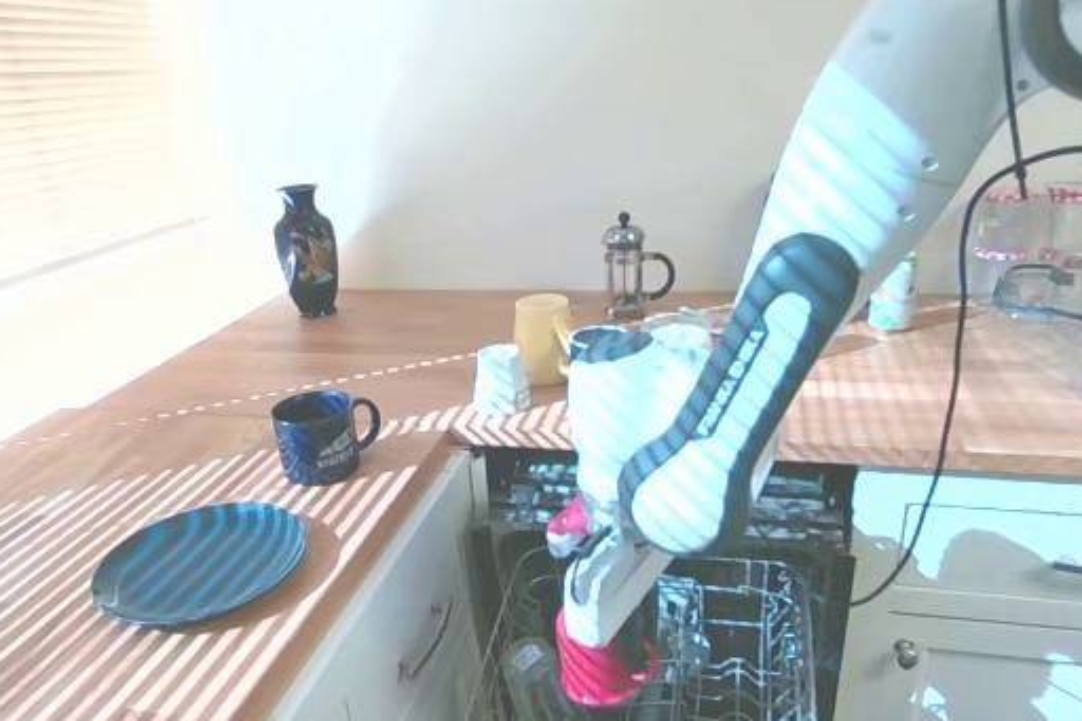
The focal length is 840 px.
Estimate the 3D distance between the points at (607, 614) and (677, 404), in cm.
20.1
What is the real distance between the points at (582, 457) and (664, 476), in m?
0.142
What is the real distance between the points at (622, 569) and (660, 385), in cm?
17.7
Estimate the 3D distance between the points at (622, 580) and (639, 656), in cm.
13.1
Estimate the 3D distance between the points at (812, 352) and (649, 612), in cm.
37.3
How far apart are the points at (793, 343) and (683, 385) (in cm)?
14.7
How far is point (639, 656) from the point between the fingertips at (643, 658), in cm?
1.6
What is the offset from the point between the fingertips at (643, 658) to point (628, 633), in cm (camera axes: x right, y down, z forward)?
-1.9, -3.3, -2.8
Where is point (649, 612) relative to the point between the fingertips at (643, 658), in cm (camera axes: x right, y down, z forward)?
0.1, -5.5, -3.1
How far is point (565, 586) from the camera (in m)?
0.734
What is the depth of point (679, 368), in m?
0.684
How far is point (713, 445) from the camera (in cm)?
58.4
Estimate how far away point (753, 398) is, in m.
0.565
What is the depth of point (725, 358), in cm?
56.7
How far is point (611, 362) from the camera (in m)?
0.680
